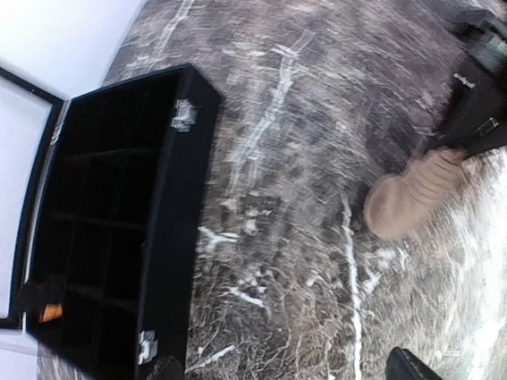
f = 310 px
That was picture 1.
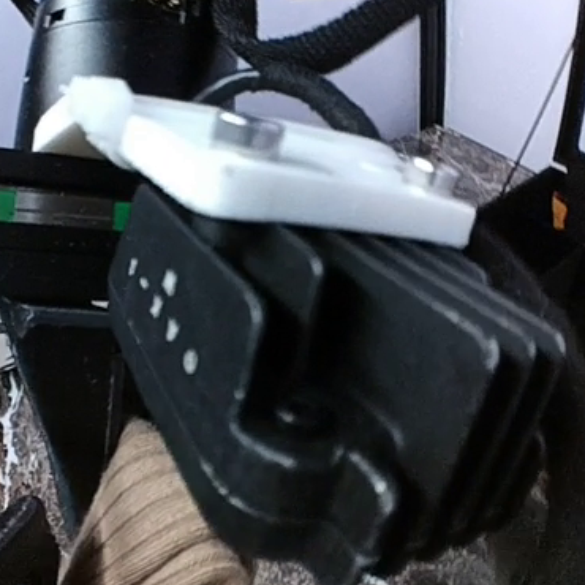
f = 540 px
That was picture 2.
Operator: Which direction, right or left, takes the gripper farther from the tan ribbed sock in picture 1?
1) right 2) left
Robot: 2)
